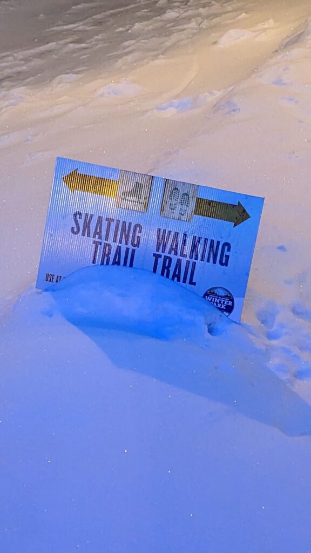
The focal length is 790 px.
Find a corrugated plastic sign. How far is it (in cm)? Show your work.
Pixel: (151, 230)
Edges: (49, 209), (252, 250)
Size in pixels = √((252 - 49)² + (250 - 209)²) = 207 px
Actual size ≈ 60.0 cm
Distance = focal length × actual size / size in pixels = 790 × 60.0 / 207 = 229.0 cm
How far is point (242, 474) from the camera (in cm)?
194.6
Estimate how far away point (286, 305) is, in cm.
241.5
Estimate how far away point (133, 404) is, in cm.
205.2
